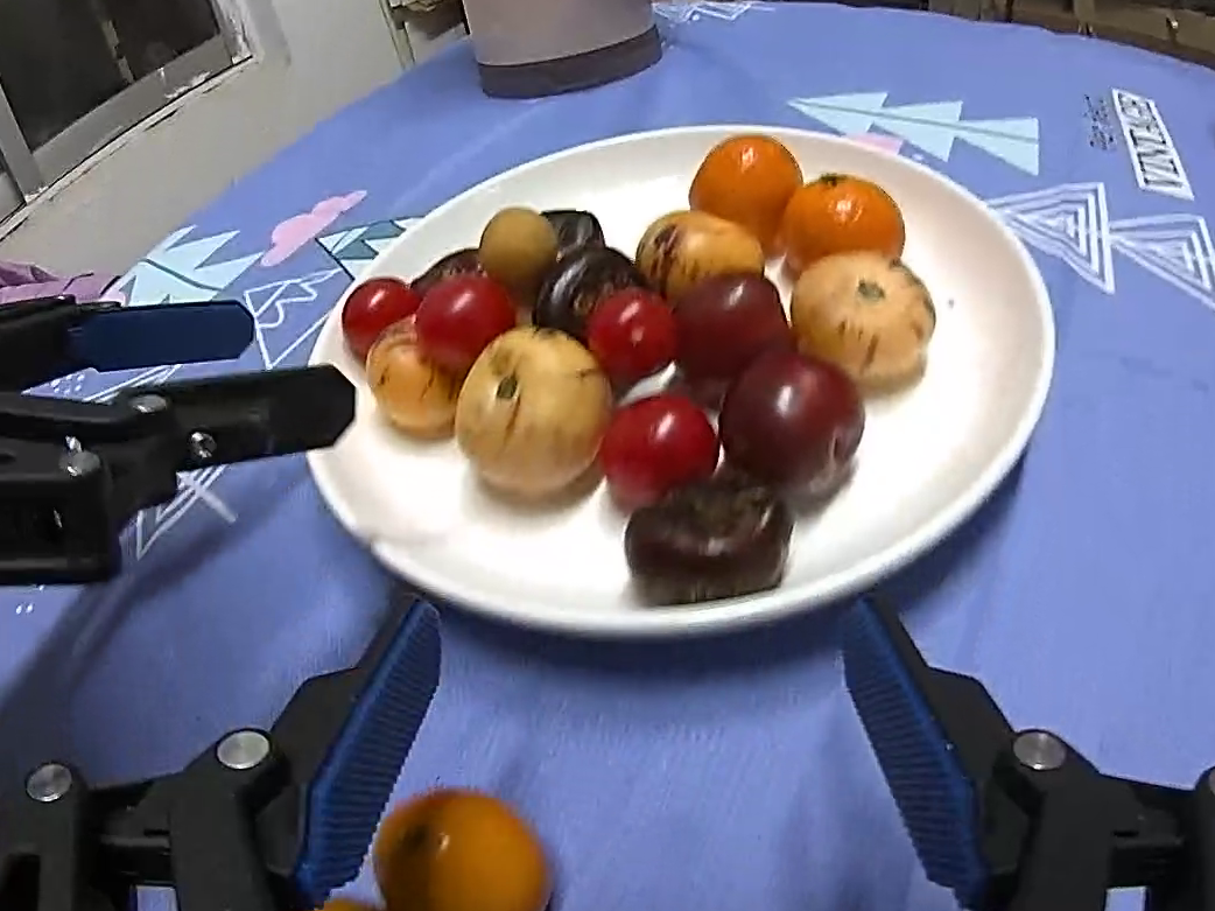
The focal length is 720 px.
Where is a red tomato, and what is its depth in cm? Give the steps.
Position in the image: (660, 446)
Edges: (603, 470), (710, 420)
Span in the image = √((710 − 603)² + (470 − 420)²) = 118 px
Physical span ≈ 3.2 cm
Distance = focal length × physical span ÷ span in the image = 720 × 3.2 ÷ 118 = 19.5 cm
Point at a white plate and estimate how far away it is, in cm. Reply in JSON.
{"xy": [939, 446], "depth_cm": 20.0}
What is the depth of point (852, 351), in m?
0.208
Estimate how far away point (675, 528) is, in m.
0.162
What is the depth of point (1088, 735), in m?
0.141
